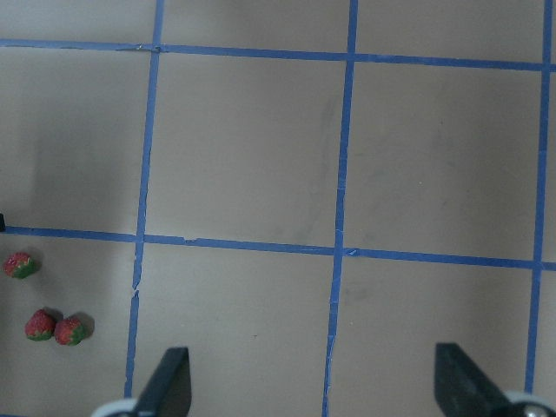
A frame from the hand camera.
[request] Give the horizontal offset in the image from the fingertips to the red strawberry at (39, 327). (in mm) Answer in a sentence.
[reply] The sideways correction needed to align the end effector with the red strawberry at (39, 327) is 299 mm to the left.
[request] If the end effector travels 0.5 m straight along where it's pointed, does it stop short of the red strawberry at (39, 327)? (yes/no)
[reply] no
